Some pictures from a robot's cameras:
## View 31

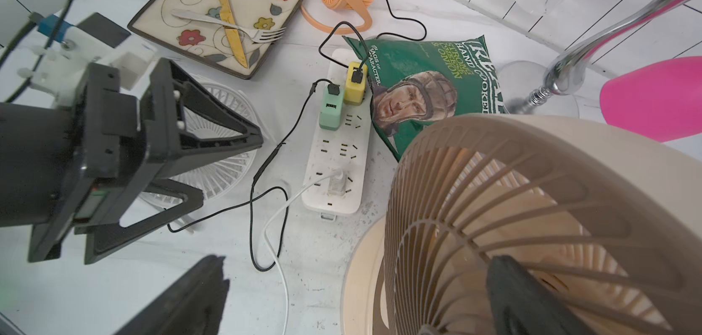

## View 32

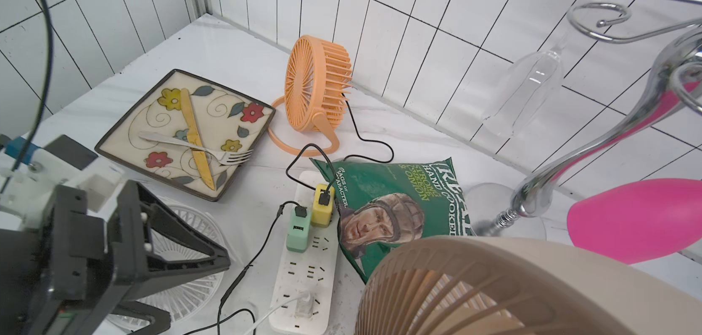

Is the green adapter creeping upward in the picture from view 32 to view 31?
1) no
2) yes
2)
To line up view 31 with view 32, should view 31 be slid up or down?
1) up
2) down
2)
